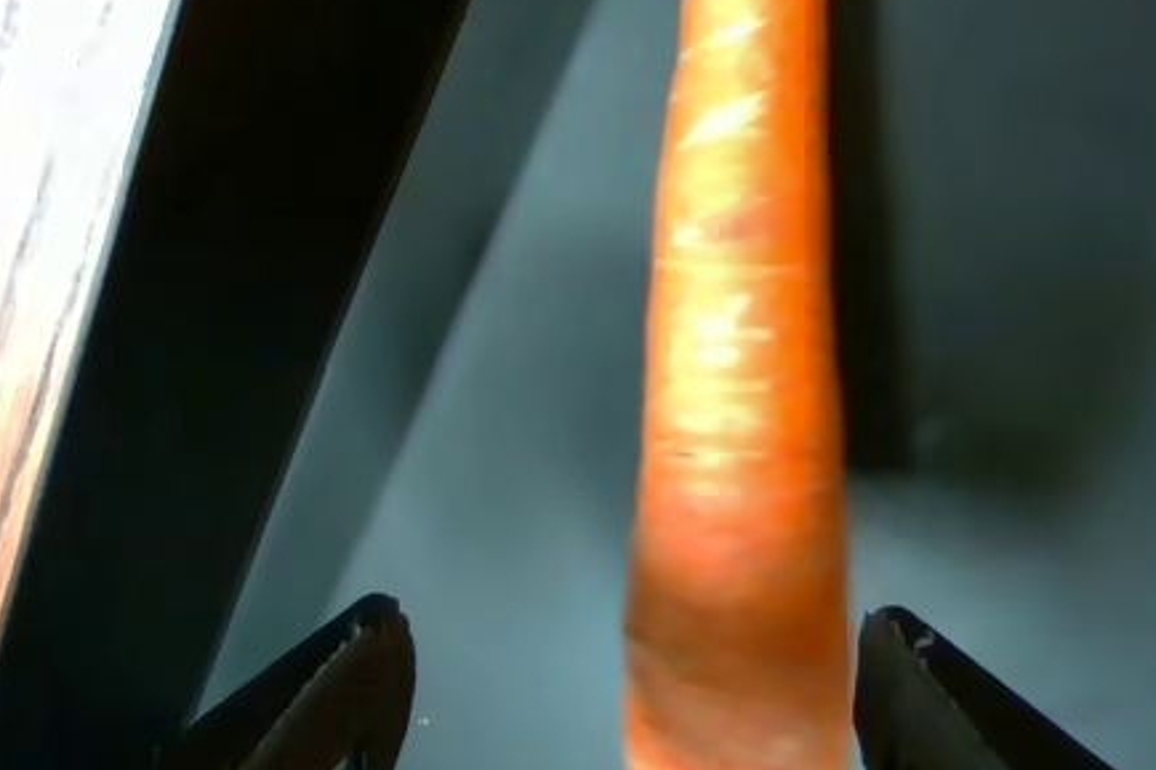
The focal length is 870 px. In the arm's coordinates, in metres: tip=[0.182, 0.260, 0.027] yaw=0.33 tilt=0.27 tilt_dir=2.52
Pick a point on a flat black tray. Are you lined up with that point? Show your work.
Flat black tray: pixel (1141, 230)
Where the gripper would land: (630, 638)
Error right in the picture: about 0.058 m
Error up in the picture: about 0.045 m
Picture right, in the arm's axes = (cos(yaw), sin(yaw)) = (cos(0.33), sin(0.33)) = (0.946, 0.324)
Picture up, in the arm's axes = (-sin(yaw), cos(yaw)) = (-0.324, 0.946)
Move = error right * picture right + error up * picture up = 0.058 * (0.946, 0.324) + 0.045 * (-0.324, 0.946) = (0.040, 0.061) m
Goal = tip + move = (0.182, 0.260) + (0.040, 0.061) = (0.222, 0.321) m
Distance to move = sqrt(0.040^2 + 0.061^2) = 0.073 m
Lined up (within 0.02 m)? 0.073 >= 0.02, so no
